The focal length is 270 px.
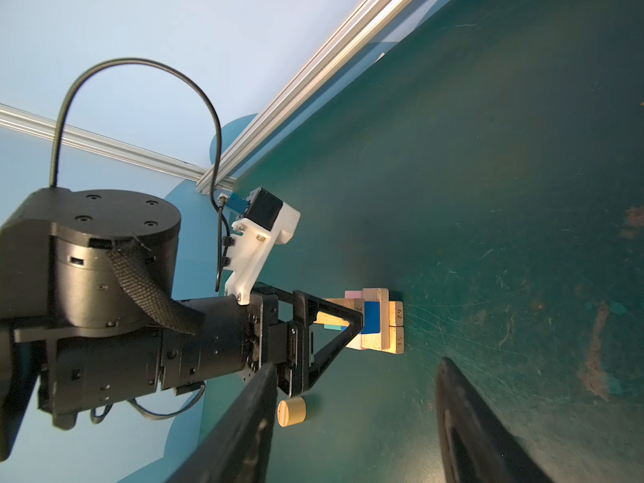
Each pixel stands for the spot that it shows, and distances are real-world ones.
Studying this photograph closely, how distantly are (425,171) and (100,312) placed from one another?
298mm

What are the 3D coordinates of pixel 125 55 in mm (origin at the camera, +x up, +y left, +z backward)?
(297, 332, -475)

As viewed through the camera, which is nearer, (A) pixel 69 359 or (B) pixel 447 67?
(A) pixel 69 359

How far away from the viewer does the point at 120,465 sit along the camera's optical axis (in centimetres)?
68.3

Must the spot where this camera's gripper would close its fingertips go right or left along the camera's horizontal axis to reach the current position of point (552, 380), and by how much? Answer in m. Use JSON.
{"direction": "right", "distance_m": 0.159}

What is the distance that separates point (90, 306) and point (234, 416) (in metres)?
0.123

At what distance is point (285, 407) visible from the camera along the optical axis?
15.84 inches

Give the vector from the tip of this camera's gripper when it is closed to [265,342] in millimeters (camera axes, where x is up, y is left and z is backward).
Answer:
(-21, 47, -101)

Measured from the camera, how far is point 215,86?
0.516 m

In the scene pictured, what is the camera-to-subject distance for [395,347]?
0.946 feet

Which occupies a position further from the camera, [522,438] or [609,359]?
[522,438]

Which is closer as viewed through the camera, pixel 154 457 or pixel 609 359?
pixel 609 359

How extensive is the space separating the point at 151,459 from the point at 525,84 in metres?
0.971

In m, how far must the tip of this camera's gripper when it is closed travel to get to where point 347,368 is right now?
0.282

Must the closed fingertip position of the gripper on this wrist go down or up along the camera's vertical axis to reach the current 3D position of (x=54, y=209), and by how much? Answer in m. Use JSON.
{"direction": "up", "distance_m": 0.059}

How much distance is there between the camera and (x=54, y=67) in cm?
52.0

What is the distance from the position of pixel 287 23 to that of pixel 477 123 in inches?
12.00

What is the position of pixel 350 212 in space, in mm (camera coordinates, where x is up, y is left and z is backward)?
(41, -45, -398)

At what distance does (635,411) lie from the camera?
6.10 inches

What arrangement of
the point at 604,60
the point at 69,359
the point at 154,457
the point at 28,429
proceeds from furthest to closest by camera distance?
the point at 154,457 → the point at 28,429 → the point at 604,60 → the point at 69,359

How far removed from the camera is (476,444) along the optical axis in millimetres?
65

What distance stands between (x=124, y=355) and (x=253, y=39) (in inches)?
16.90

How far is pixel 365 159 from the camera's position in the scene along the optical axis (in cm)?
38.9

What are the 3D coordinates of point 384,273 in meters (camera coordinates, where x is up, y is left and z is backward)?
(-0.035, -0.078, -0.330)

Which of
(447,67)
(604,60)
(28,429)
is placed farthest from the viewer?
(28,429)

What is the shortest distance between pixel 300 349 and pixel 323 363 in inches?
1.18

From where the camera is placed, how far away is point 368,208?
0.370 metres
